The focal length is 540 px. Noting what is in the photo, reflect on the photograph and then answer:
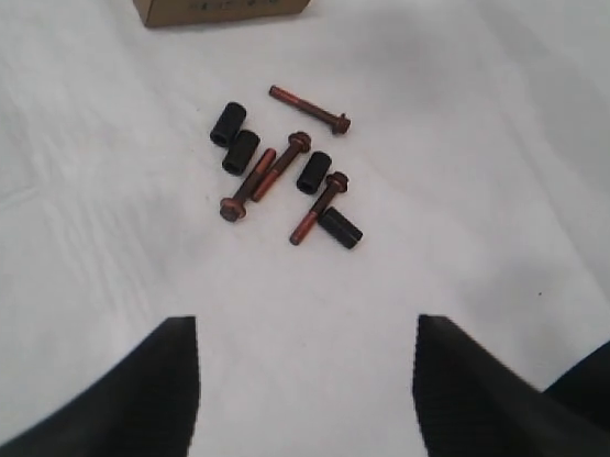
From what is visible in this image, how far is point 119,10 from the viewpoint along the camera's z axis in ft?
1.374

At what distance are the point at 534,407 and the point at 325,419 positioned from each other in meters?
0.319

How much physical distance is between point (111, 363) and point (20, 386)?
50 millimetres

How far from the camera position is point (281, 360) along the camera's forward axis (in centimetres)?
38.2

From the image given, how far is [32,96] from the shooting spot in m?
0.370

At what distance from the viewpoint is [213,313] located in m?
0.373

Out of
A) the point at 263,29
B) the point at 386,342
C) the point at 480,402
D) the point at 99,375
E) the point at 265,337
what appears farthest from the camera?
the point at 263,29

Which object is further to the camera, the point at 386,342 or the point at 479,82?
the point at 479,82

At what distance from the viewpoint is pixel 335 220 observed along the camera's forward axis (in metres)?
0.423

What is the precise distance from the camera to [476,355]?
0.097 metres

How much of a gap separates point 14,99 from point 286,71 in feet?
0.697

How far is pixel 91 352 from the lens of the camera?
33.4cm

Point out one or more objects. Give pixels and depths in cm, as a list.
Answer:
- white cloth [80, 213]: 35.8 cm

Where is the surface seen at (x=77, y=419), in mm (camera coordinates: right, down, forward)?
(-32, 27, 77)

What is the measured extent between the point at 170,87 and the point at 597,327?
439 millimetres

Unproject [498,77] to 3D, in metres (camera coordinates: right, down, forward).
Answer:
(0.207, -0.162, 0.581)

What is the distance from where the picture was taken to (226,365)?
36.5 centimetres

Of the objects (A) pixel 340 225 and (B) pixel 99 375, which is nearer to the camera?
(B) pixel 99 375
